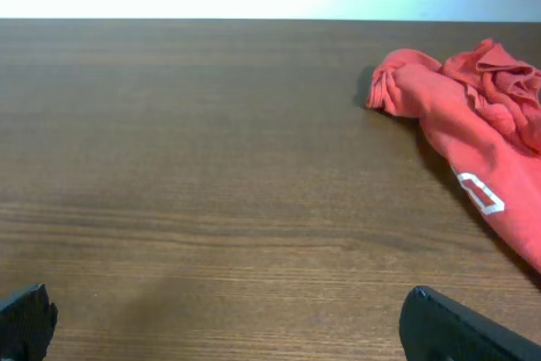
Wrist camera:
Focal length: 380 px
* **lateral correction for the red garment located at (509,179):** 21.0cm right
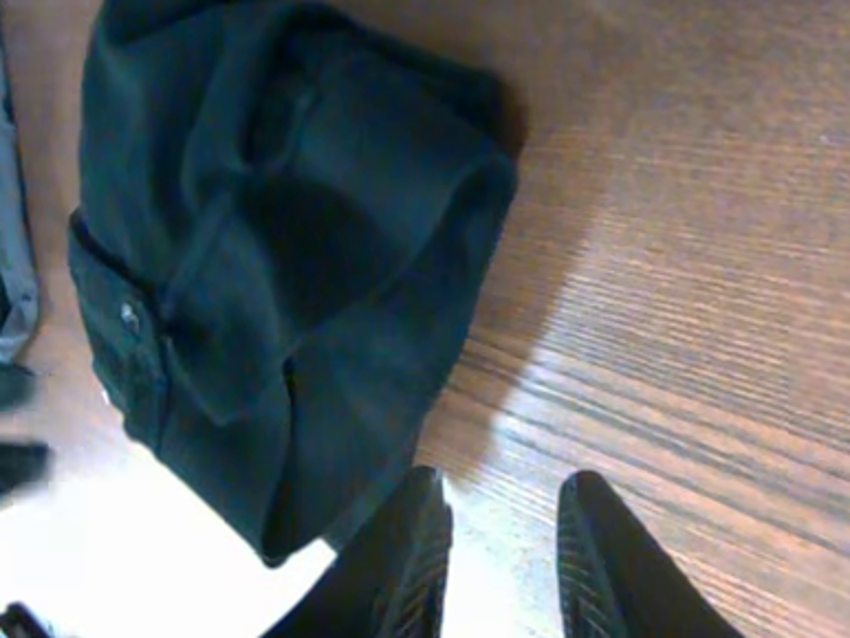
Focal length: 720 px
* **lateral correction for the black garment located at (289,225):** 7.3cm left
